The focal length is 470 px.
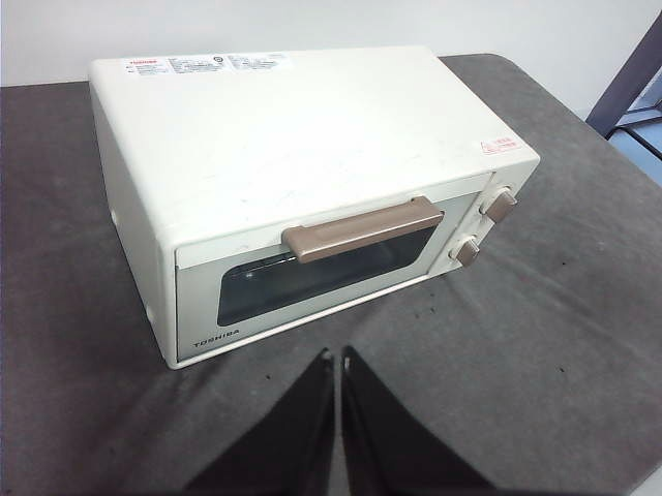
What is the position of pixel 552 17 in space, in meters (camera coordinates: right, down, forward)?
(0.506, -0.549, 1.117)

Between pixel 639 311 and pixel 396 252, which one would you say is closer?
pixel 396 252

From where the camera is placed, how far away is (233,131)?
0.367 m

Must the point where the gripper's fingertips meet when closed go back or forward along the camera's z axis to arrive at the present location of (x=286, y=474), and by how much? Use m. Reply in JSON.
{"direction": "back", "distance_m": 0.054}

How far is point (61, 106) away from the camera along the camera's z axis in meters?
0.639

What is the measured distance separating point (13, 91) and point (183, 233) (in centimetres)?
52.4

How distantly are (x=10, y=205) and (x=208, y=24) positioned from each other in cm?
37.7

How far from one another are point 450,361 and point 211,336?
0.269m

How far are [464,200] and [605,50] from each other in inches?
47.37

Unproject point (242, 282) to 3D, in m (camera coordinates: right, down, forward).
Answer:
(-0.076, 0.027, 0.368)

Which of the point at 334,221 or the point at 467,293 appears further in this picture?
the point at 467,293

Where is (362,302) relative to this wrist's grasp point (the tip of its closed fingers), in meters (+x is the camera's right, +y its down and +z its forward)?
(0.026, 0.033, 0.418)

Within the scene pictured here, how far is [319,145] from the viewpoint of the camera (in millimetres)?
382

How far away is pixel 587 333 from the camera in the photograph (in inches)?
23.96

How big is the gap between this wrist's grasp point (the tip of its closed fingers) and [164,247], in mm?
207

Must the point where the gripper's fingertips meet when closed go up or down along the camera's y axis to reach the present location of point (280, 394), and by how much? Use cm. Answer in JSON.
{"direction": "down", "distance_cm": 11.3}

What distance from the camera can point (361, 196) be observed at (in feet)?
1.170

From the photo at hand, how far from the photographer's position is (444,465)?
0.071m

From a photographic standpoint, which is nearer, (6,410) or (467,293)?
(6,410)

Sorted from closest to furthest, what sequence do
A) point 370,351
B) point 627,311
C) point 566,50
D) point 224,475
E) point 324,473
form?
point 224,475, point 324,473, point 370,351, point 627,311, point 566,50

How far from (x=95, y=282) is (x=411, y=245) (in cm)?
32.6

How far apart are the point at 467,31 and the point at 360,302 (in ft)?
2.462

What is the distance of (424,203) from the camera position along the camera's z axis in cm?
39.0

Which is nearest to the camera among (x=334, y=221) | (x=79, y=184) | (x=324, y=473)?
(x=324, y=473)

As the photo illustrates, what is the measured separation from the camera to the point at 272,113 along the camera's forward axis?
0.393 metres

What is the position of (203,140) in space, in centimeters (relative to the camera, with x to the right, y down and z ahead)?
(-10.2, -8.1, 35.3)

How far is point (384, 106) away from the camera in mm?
442
